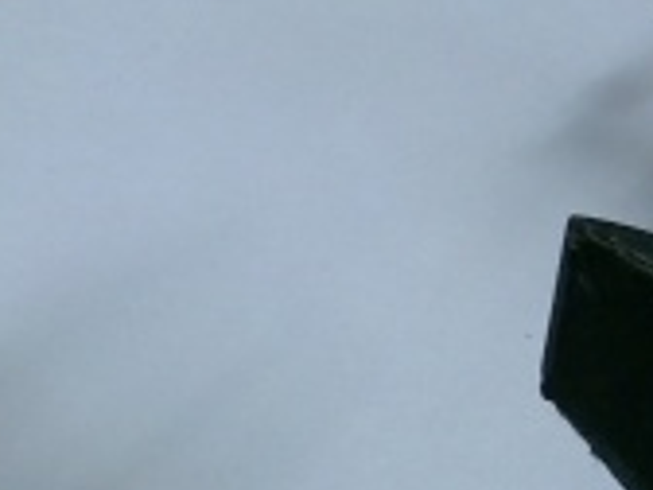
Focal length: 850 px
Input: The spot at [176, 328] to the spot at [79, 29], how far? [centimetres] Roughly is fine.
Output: About 19 centimetres
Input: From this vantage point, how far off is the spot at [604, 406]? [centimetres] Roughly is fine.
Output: About 10 centimetres
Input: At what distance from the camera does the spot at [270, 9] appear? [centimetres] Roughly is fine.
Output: About 48 centimetres
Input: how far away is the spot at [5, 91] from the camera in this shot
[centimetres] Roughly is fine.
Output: About 39 centimetres
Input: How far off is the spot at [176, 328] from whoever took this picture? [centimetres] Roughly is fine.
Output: About 33 centimetres
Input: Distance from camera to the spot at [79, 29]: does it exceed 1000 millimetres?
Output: No
